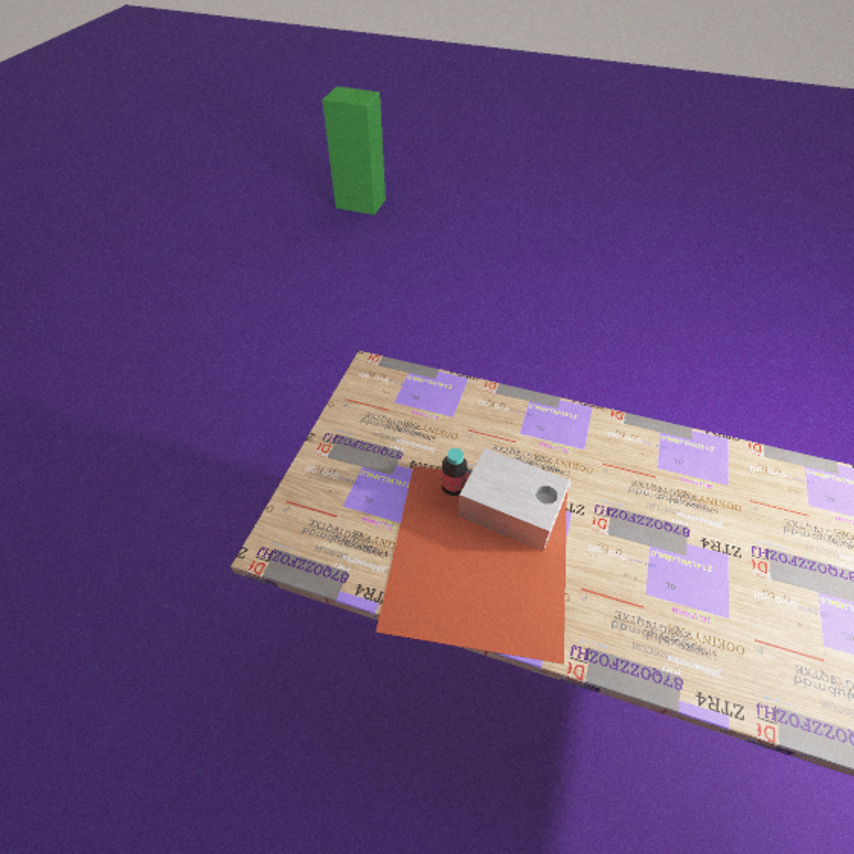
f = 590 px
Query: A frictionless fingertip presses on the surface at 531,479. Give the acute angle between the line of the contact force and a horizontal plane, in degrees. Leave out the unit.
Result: 89
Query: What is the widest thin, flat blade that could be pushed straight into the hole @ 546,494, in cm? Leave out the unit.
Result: 4
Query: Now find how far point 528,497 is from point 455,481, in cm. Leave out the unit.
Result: 14
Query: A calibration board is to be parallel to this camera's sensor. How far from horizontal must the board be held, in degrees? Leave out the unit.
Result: 40
